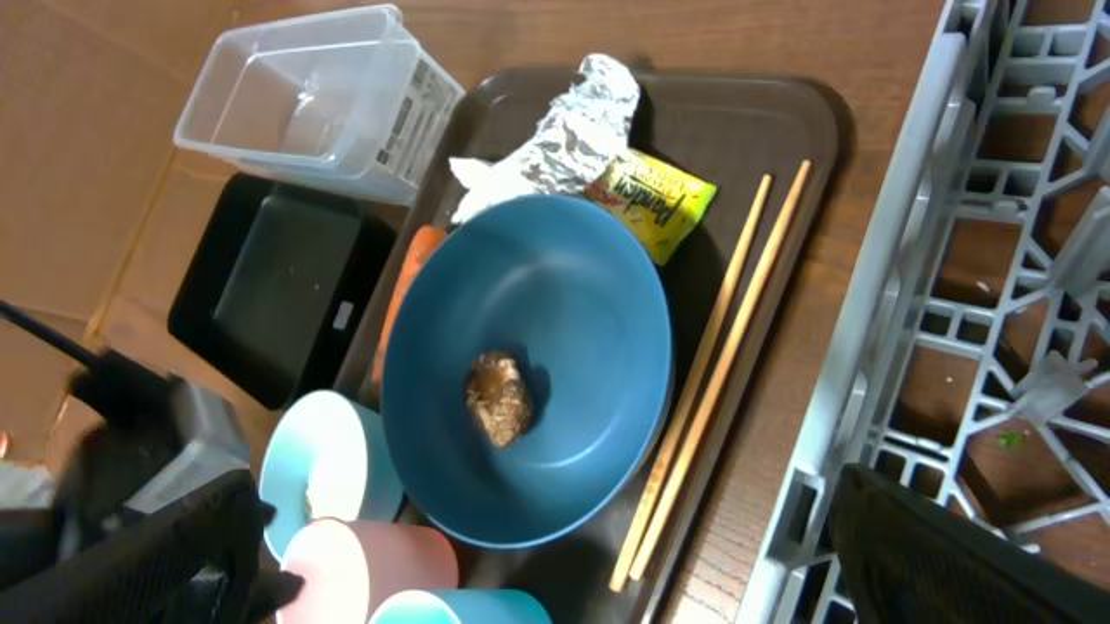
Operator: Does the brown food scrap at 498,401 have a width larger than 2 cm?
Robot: Yes
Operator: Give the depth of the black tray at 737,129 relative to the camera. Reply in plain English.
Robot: Roughly 33.4 cm from the viewpoint.
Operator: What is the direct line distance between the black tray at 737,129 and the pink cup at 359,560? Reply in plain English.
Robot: Approximately 32.6 cm.
